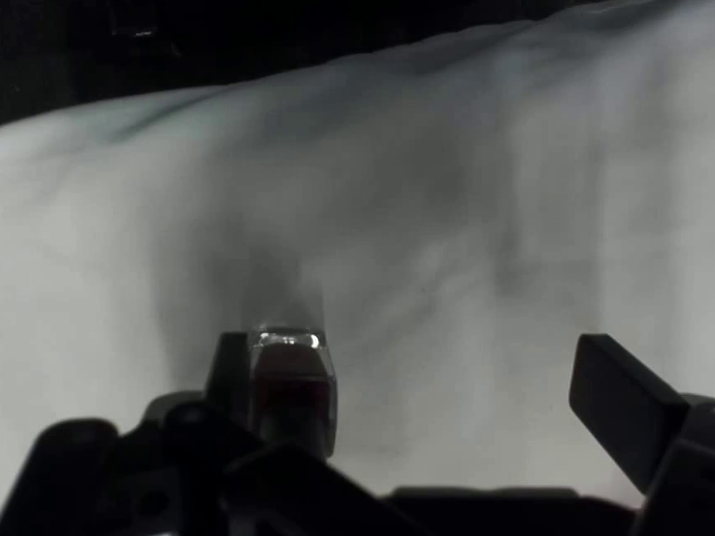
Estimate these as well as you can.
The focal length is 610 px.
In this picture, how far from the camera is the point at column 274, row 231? 21 cm
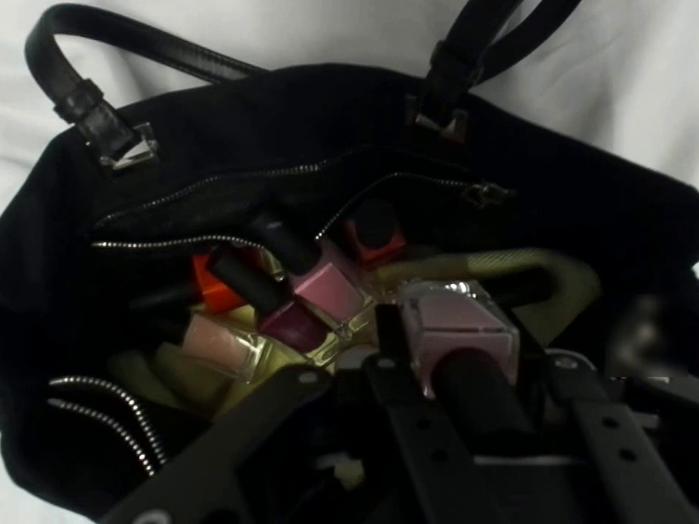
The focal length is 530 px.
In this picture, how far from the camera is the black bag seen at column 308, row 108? 22 cm
